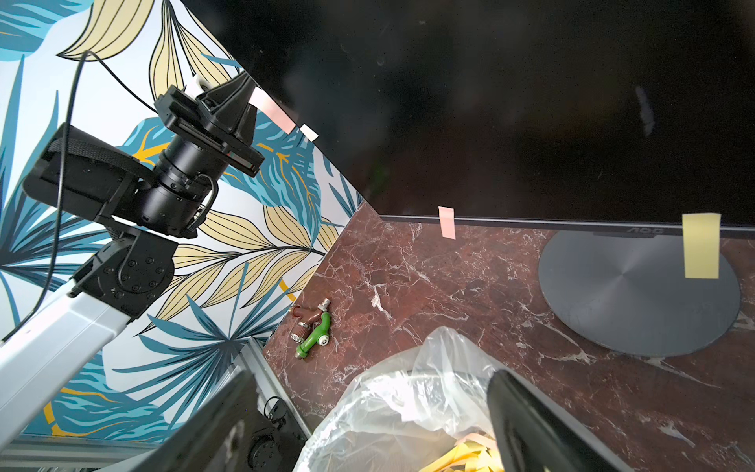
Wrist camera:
how to center the jaws on the pink sticky note at 272,111? left or right, up or down, how much
=> 117 mm to the left / 68 mm up
Would the pink sticky note at 272,111 remain out ahead of the end effector after it moves 500 mm forward?
=> no
